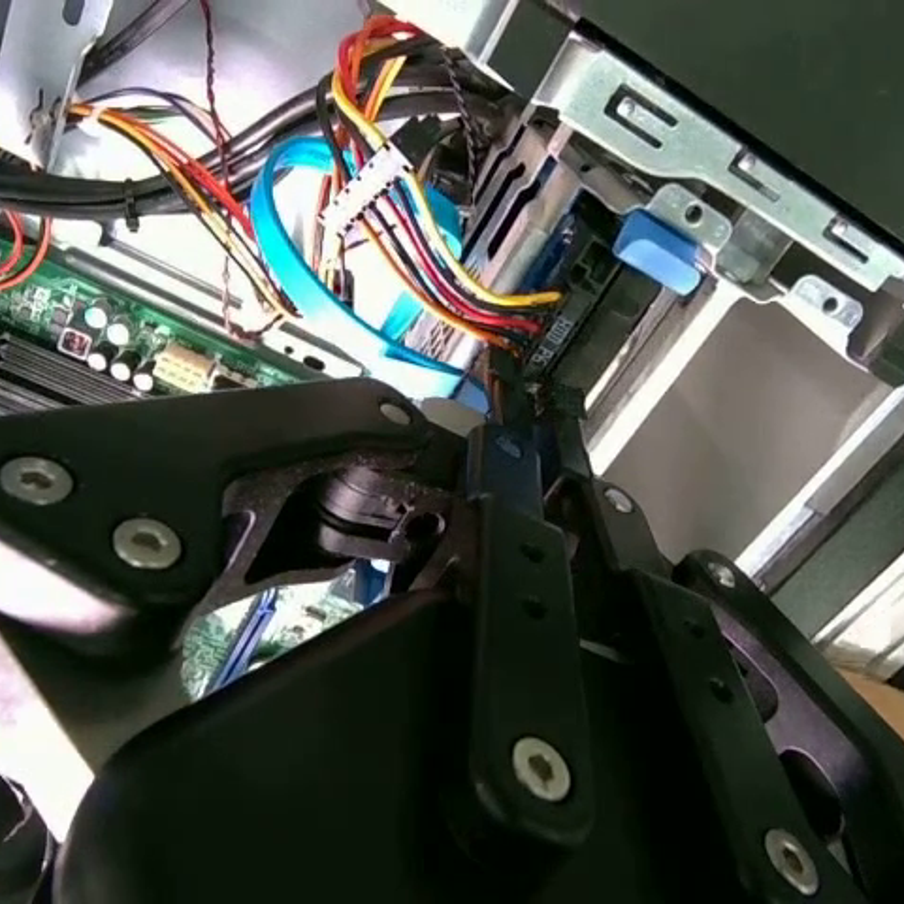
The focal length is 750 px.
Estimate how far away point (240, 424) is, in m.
0.091
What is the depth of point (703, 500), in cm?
22.9
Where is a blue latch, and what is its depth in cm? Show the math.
Location: (658, 249)
Opposite edges: (620, 227), (701, 278)
Apparent size = √((701 − 620)² + (278 − 227)²) = 96 px
Real size ≈ 1.9 cm
Depth = focal length × real size / apparent size = 750 × 1.9 / 96 = 14.8 cm
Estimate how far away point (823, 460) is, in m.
0.170
